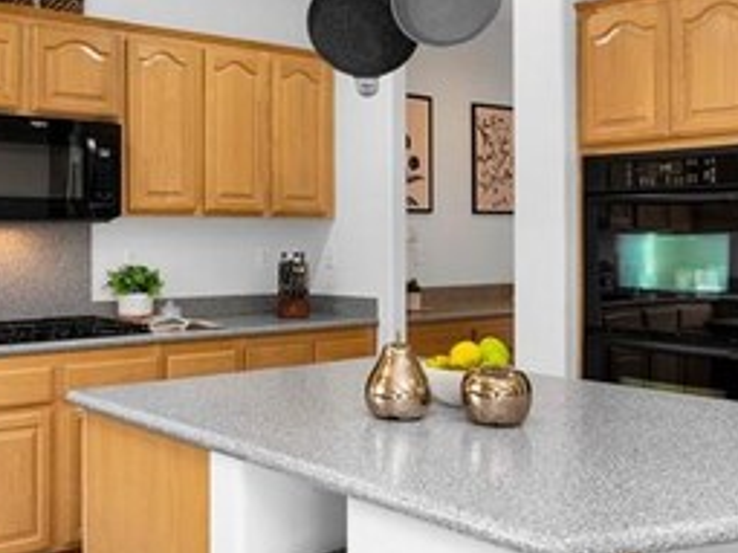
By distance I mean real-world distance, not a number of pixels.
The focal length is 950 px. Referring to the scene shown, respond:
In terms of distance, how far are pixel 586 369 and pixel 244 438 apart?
7.56 ft

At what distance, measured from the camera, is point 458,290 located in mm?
5781

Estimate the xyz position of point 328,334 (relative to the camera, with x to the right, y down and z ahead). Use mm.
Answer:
(-197, 258, 4309)

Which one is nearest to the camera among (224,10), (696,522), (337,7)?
(696,522)

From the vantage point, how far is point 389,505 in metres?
1.46

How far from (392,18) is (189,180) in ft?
6.41

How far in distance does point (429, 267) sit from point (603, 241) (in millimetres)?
1922

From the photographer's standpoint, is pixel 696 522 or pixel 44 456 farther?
pixel 44 456

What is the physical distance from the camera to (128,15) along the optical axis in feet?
13.7

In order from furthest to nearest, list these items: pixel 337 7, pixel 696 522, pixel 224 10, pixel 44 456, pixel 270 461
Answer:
pixel 224 10
pixel 44 456
pixel 337 7
pixel 270 461
pixel 696 522

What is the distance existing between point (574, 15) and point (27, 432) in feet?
8.74

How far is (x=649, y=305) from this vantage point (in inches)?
143

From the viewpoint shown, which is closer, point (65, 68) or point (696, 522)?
point (696, 522)

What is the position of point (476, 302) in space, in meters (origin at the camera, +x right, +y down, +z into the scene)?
(0.62, 0.15, 5.82)

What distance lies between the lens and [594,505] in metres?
1.40

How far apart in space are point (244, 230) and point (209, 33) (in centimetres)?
98

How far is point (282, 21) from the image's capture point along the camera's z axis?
15.9 feet

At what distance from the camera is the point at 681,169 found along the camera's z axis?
11.7 feet

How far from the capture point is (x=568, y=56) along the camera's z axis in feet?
12.6

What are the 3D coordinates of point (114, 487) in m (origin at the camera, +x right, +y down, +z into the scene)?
(-0.59, 0.49, 2.15)

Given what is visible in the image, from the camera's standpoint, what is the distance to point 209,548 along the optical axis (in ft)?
6.13

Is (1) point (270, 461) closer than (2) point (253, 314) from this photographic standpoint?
Yes

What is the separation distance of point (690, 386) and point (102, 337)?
2.15 m
